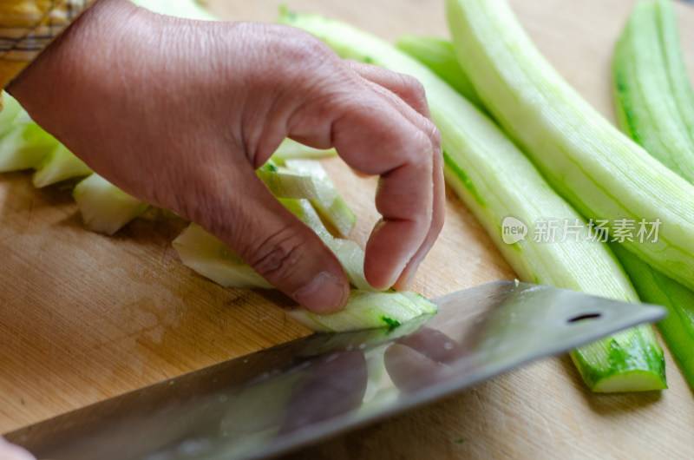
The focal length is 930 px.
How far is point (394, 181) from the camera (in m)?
0.359
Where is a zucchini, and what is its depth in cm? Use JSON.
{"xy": [519, 206], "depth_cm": 43.0}
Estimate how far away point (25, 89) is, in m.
0.345
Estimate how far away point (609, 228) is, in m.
0.423
